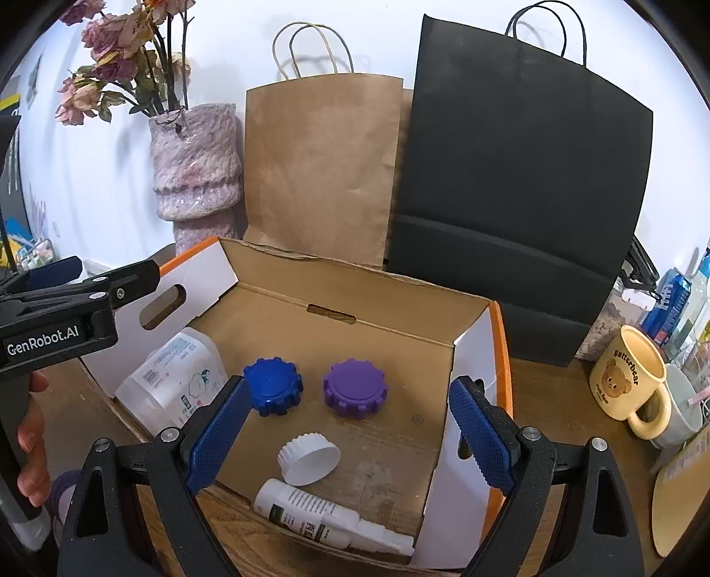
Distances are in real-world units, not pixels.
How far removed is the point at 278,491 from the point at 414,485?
0.308ft

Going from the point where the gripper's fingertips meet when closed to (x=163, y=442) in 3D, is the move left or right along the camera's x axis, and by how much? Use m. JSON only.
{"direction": "left", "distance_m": 0.057}

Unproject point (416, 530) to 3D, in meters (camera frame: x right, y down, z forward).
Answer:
(0.043, 0.151, 0.129)

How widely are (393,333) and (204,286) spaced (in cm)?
22.2

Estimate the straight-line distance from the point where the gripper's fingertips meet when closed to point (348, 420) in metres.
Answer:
0.092

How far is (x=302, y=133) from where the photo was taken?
255mm

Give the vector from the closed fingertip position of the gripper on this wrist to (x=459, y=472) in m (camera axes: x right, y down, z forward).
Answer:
(0.068, 0.072, 0.010)

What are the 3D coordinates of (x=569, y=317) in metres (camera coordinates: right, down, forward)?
(0.235, 0.017, 0.224)

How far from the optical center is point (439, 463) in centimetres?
16.8

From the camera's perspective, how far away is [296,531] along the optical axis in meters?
0.110

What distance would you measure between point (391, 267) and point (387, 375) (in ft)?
0.333

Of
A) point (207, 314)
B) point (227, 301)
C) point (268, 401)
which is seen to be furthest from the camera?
point (227, 301)

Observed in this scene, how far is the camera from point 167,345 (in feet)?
0.532

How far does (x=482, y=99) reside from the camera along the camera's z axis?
0.514 feet

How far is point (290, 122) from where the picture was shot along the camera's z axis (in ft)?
0.835

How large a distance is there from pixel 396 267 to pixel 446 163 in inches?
4.29

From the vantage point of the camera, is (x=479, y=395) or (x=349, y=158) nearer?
(x=479, y=395)

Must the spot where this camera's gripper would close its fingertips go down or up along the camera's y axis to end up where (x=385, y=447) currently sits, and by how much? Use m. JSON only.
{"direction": "down", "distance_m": 0.073}

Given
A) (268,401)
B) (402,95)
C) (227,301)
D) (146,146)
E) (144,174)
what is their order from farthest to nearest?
(144,174)
(146,146)
(227,301)
(402,95)
(268,401)

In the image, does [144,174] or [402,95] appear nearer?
[402,95]

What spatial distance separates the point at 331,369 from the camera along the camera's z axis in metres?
0.222

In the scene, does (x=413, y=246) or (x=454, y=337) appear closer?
(x=413, y=246)

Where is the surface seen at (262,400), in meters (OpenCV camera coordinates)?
(-0.068, 0.076, 0.192)

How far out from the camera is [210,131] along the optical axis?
0.800 feet

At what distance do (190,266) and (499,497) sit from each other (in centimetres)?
33.4

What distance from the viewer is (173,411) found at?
0.141 metres

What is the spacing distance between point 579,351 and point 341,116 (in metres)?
0.396
